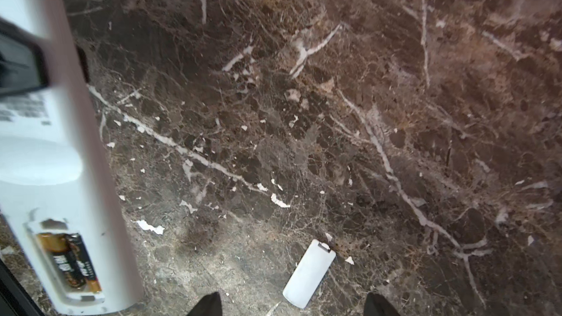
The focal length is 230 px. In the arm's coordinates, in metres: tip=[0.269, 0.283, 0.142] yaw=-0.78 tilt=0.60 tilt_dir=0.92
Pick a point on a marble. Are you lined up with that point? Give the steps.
Marble: at (413, 101)
Where the gripper would land if lowered vertically: (300, 251)
Offset right in the picture ≈ 0.114 m
Offset up in the picture ≈ 0.137 m
Picture right, in the arm's axes = (cos(yaw), sin(yaw)) = (cos(-0.78), sin(-0.78)) = (0.711, -0.703)
Picture up, in the arm's axes = (-sin(yaw), cos(yaw)) = (0.703, 0.711)
Move = offset right × picture right + offset up × picture up = 0.114 × (0.711, -0.703) + 0.137 × (0.703, 0.711) = (0.177, 0.017) m
Goal = tip + move = (0.269, 0.283) + (0.177, 0.017) = (0.446, 0.300) m
Length of the move = √(0.177² + 0.017²) = 0.178 m
Lined up (within 0.02 m)? 0.178 ≥ 0.02, so no
